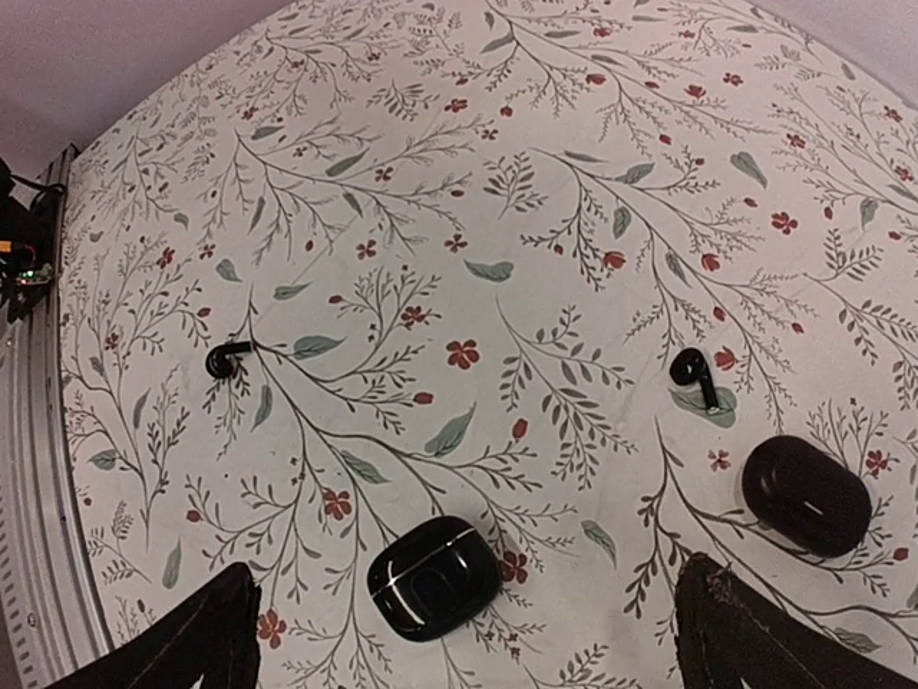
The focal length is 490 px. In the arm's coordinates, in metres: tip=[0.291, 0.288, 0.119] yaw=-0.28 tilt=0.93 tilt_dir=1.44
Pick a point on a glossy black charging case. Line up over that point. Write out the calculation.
Glossy black charging case: pixel (435, 577)
Spot straight below the gripper: (516, 581)
Error right in the picture ≈ -0.030 m
Error up in the picture ≈ 0.003 m
Picture right, in the arm's axes = (cos(yaw), sin(yaw)) = (cos(-0.28), sin(-0.28)) = (0.961, -0.276)
Picture up, in the arm's axes = (-sin(yaw), cos(yaw)) = (0.276, 0.961)
Move = error right × picture right + error up × picture up = -0.030 × (0.961, -0.276) + 0.003 × (0.276, 0.961) = (-0.028, 0.011) m
Goal = tip + move = (0.291, 0.288) + (-0.028, 0.011) = (0.263, 0.299) m
Length of the move = √((-0.028)² + 0.011²) = 0.030 m
Lined up already (within 0.02 m)? 0.030 ≥ 0.02, so no
